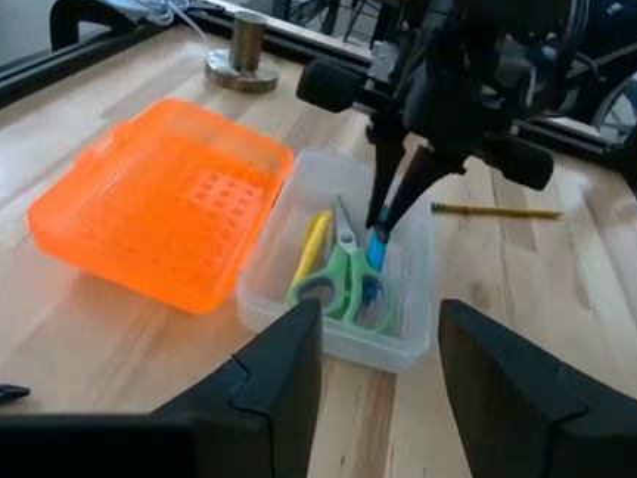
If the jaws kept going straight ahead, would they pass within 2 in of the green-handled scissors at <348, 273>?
Nope.
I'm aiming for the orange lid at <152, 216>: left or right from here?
left
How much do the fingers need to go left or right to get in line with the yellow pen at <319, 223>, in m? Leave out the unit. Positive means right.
-0.032
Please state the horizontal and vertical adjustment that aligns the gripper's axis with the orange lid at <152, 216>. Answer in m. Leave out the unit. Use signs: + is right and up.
(-0.160, -0.053)
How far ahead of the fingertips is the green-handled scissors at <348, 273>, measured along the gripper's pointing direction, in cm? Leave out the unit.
23.5
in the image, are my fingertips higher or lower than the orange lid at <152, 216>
Lower.
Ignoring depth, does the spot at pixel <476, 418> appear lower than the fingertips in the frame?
Yep.
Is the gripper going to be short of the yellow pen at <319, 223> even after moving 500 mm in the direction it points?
Nope.
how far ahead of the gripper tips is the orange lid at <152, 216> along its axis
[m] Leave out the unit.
0.259
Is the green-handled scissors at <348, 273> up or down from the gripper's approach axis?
down
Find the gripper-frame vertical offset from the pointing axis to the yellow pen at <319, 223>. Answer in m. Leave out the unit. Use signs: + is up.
-0.069
